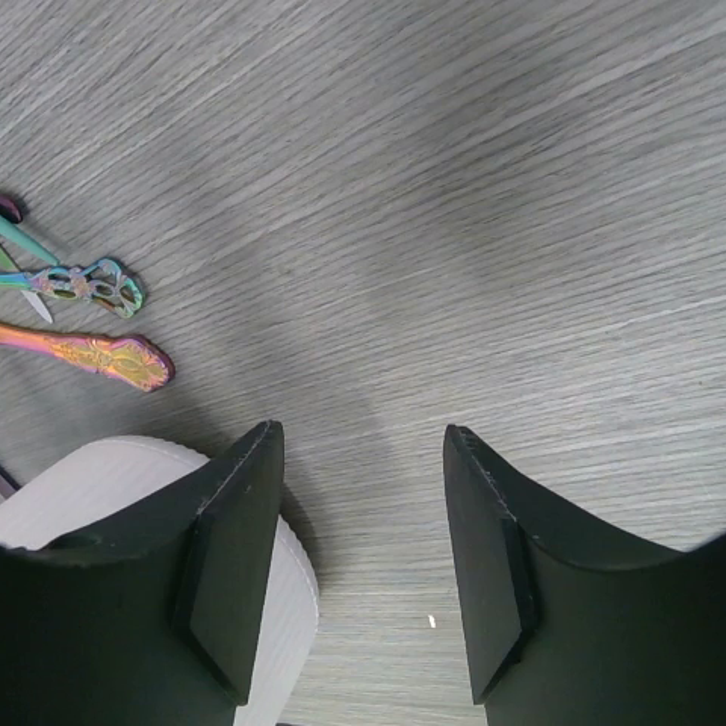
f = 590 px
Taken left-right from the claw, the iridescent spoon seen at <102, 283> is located 10.6 cm to the left.
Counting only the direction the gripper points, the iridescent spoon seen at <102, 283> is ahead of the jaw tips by 9.5 cm.
